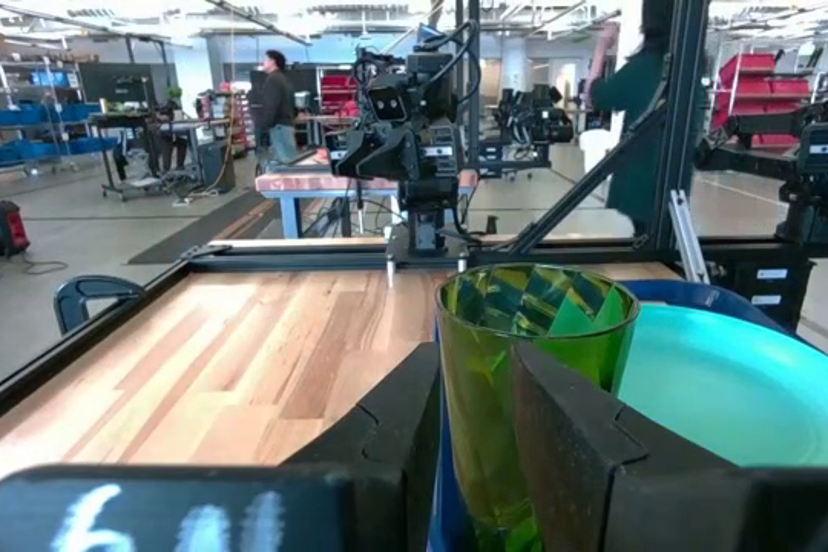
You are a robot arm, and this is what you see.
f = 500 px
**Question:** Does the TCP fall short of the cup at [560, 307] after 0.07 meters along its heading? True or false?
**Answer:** true

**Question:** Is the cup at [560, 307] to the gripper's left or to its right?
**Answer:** right

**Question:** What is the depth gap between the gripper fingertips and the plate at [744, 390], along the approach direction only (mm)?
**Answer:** roughly 269 millimeters

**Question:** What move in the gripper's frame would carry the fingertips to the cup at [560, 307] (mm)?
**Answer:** 52 millimeters right / 43 millimeters down / 134 millimeters forward

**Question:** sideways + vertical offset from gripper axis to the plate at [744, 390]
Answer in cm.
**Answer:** 25.4 centimeters right / 17.7 centimeters down

